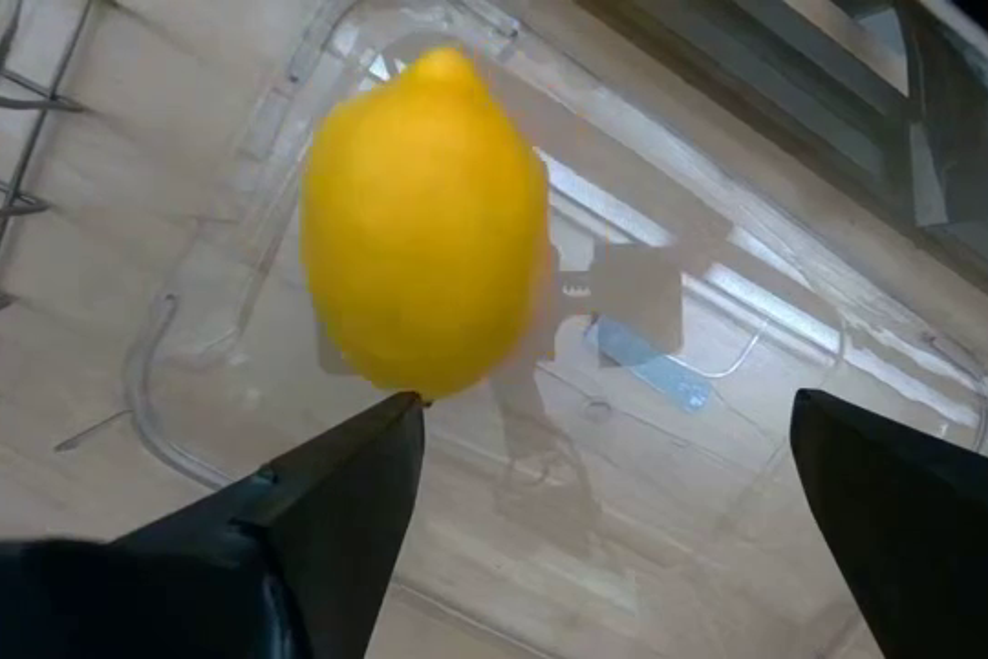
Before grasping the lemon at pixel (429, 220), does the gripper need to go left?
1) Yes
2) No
1
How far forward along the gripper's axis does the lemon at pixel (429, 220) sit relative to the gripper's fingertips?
1.4 cm.
